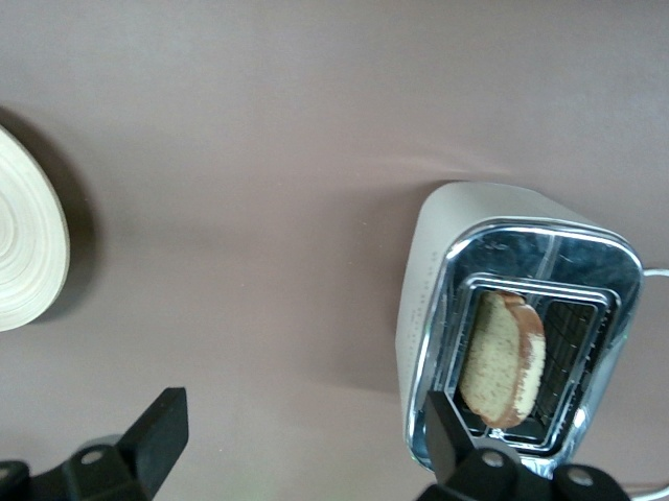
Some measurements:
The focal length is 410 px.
> Given the wrist camera frame, should the end effector be moved up or down to point directly at the toaster?
up
> What's the distance from the claw tips to the bread? Report lengths in centimetres.
18.8 centimeters
> How far must I push the gripper forward so the fingertips line up with the toaster? Report lengths in centimetres.
13.3 centimeters
> gripper has to go right for the toaster? Answer yes or no.
yes
